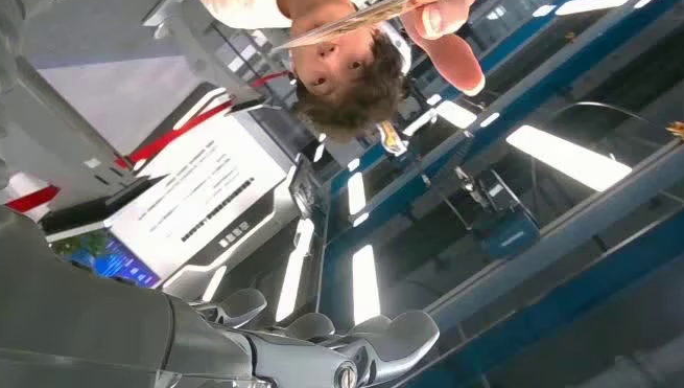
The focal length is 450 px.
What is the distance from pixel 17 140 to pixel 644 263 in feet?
7.735

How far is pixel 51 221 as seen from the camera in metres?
1.240

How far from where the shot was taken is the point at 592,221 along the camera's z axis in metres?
2.343

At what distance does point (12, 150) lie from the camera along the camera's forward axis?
4.082 feet

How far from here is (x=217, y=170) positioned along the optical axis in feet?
25.722

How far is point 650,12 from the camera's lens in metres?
4.168

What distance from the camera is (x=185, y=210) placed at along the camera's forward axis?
318.03 inches

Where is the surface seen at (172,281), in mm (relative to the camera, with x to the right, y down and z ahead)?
(-3327, 1727, 8584)

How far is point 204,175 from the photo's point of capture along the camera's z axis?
25.728 feet

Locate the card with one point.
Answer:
(362,18)

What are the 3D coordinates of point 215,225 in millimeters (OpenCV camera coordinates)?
(-2354, 586, 8227)

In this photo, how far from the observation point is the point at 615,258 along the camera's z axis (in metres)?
1.956
